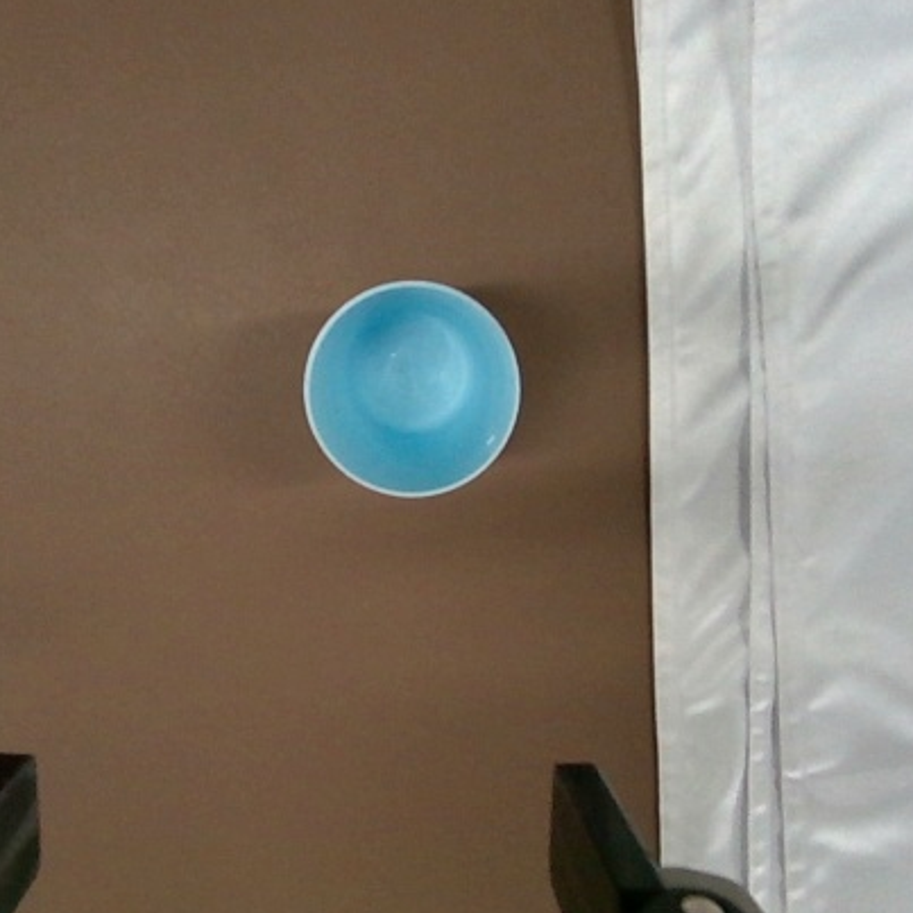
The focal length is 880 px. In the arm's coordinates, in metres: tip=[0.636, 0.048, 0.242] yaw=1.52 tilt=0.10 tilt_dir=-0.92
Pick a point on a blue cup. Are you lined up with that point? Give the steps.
Blue cup: pixel (411, 393)
Going straight down, the gripper lands at: (371, 524)
Error right in the picture ≈ 0.019 m
Error up in the picture ≈ 0.060 m
Picture right, in the arm's axes = (cos(yaw), sin(yaw)) = (cos(1.52), sin(1.52)) = (0.051, 0.999)
Picture up, in the arm's axes = (-sin(yaw), cos(yaw)) = (-0.999, 0.051)
Move = error right × picture right + error up × picture up = 0.019 × (0.051, 0.999) + 0.060 × (-0.999, 0.051) = (-0.059, 0.022) m
Target = tip + move = (0.636, 0.048) + (-0.059, 0.022) = (0.577, 0.070) m
Distance to move = √((-0.059)² + 0.022²) = 0.063 m
Lined up (within 0.02 m)? 0.063 ≥ 0.02, so no
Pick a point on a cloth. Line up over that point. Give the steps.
Cloth: pixel (886, 372)
Going straight down, the gripper lands at: (371, 524)
Error right in the picture ≈ 0.223 m
Error up in the picture ≈ 0.065 m
Picture right, in the arm's axes = (cos(yaw), sin(yaw)) = (cos(1.52), sin(1.52)) = (0.051, 0.999)
Picture up, in the arm's axes = (-sin(yaw), cos(yaw)) = (-0.999, 0.051)
Move = error right × picture right + error up × picture up = 0.223 × (0.051, 0.999) + 0.065 × (-0.999, 0.051) = (-0.054, 0.226) m
Target = tip + move = (0.636, 0.048) + (-0.054, 0.226) = (0.582, 0.274) m
Distance to move = √((-0.054)² + 0.226²) = 0.232 m
Already lined up (within 0.02 m)? 0.232 ≥ 0.02, so no
